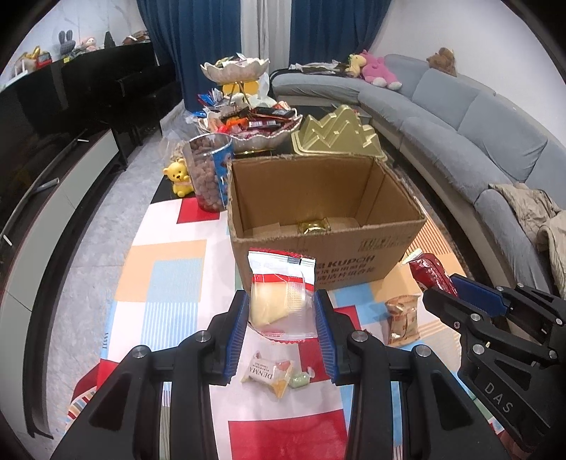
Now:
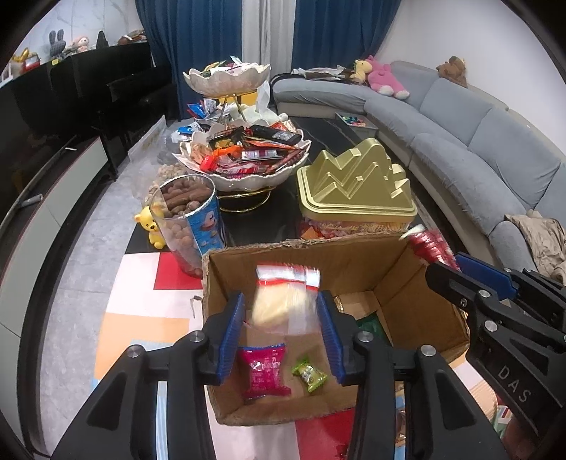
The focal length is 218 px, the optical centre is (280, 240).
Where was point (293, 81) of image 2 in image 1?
[290, 75]
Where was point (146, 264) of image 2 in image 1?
[170, 209]
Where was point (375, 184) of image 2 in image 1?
[349, 137]
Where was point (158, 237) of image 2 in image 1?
[181, 187]
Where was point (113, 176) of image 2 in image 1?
[123, 166]
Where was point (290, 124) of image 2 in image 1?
[287, 105]
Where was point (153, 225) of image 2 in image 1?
[179, 175]
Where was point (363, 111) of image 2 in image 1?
[357, 101]
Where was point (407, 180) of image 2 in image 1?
[375, 135]
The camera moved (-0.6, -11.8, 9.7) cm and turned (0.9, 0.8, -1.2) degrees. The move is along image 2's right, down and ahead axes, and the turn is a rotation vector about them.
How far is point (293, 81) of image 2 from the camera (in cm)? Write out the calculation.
In image 1: (290, 75)
Lens distortion: too large to triangulate
Depth by eye ~ 148.5 cm
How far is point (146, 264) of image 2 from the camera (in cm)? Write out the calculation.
In image 1: (170, 209)
Lens distortion: too large to triangulate
Depth by eye ~ 35.4 cm
